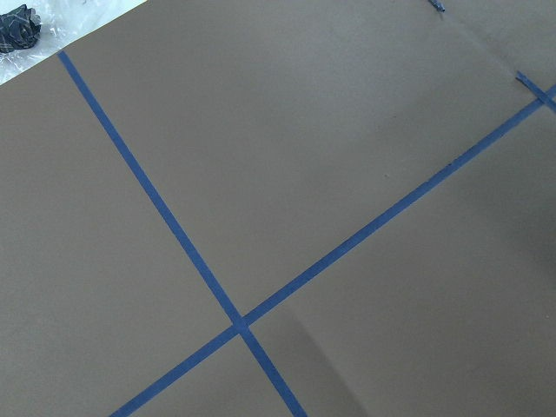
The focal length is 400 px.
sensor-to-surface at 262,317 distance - 14.8 inches
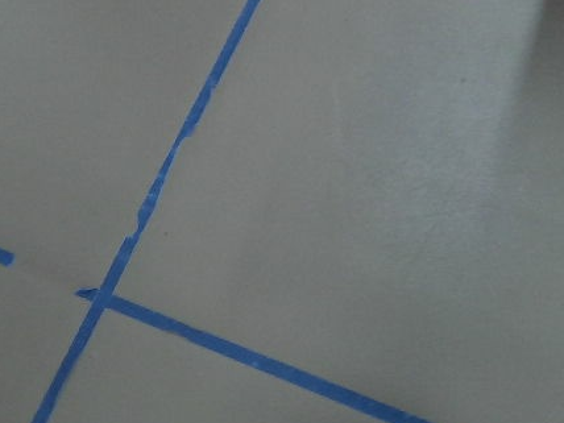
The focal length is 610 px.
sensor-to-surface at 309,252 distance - 16.0 inches
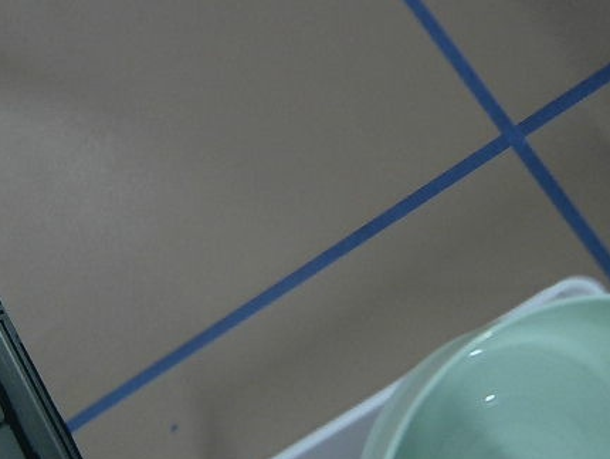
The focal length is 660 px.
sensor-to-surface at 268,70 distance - 19.1 inches
